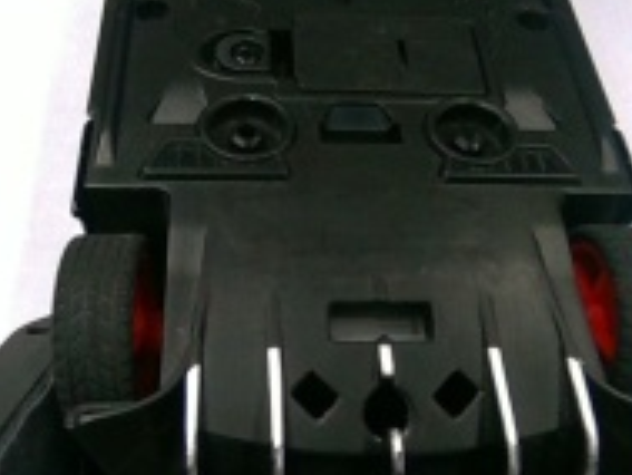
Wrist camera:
1. How far does the spot at pixel 195,399 sit from the spot at pixel 58,446? Report lengths in centimeters.
Around 1.7cm.
2. What's the spatial distance between the spot at pixel 566,68 and the spot at pixel 292,372? Report lengths in centimeters.
About 5.5cm, straight-line.
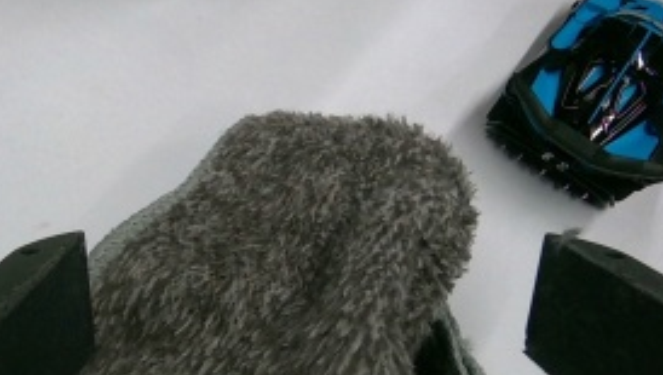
3. How far does the spot at pixel 8,368 sit from the spot at pixel 47,262? Report lengths in centimeters.
Around 1.7cm.
4. What's the spatial distance between the spot at pixel 594,332 and the spot at pixel 376,371? Report lengths in centimeters.
About 4.1cm, straight-line.
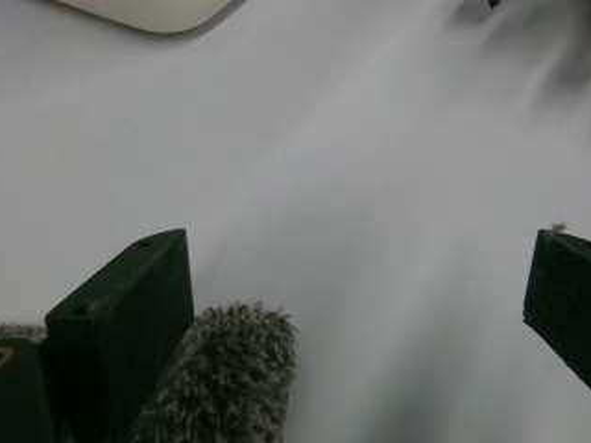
5. How far does the spot at pixel 508,144 sit from the spot at pixel 584,403? Report lengths in centimeters.
Around 11.4cm.
6. What's the spatial distance between the spot at pixel 501,290 and the spot at pixel 314,312? Report lengths in centimeters.
About 7.1cm, straight-line.
